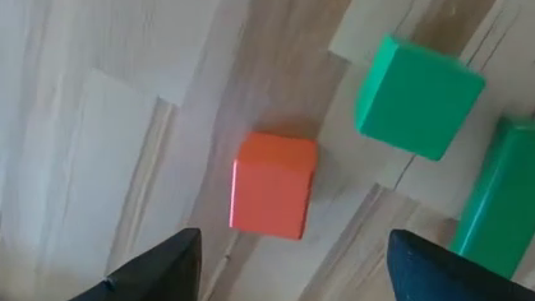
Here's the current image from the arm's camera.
Compute the x-y correction (gripper frame, no approach) needed to point the gripper at the green cube at x=416, y=96. (in centimeters) Answer in JSON. Positive means right and down.
Answer: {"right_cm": 3.8, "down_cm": -3.5}
Tell me the sideways offset of the red cube at x=272, y=184 relative to the end effector. (in centimeters) Answer in JSON. Use signs: + is right.
Answer: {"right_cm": -0.7}
By how much, and which way, is the green bar off to the side of the gripper (centimeters)? Answer in JSON. Use signs: + is right.
Answer: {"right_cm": 8.5}
